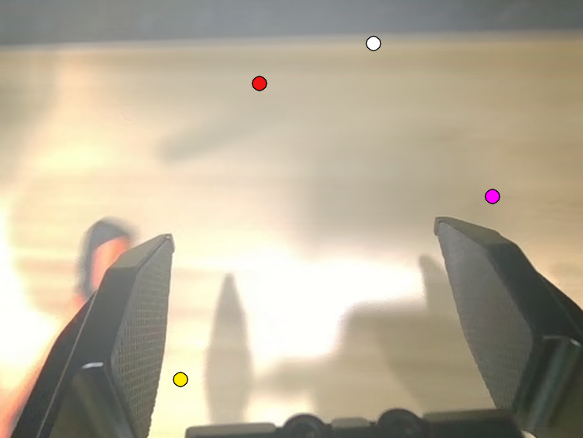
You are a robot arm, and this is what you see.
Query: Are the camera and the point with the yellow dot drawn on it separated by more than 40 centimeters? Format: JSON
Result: {"value": false}
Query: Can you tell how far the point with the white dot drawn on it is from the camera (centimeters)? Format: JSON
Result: {"value_cm": 22.5}
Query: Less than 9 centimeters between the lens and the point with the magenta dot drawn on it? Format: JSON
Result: {"value": false}
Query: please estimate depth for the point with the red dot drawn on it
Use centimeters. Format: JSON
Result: {"value_cm": 22.7}
